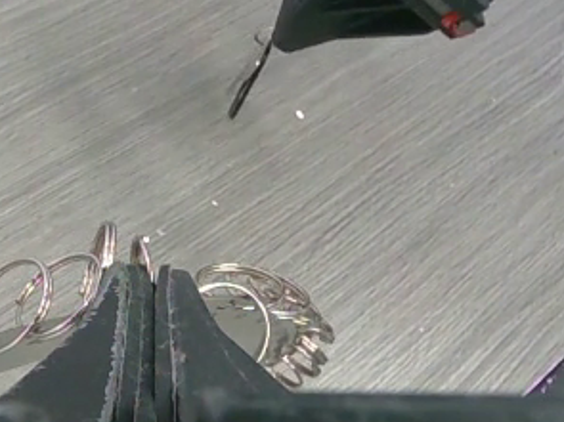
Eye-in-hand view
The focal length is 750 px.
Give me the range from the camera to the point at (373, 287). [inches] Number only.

15.8

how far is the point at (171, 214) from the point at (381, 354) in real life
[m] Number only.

0.126

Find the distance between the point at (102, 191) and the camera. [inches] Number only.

14.6

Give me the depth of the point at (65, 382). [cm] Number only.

8.3

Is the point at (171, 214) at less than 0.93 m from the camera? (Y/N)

Y

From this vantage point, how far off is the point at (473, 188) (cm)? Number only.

45.3

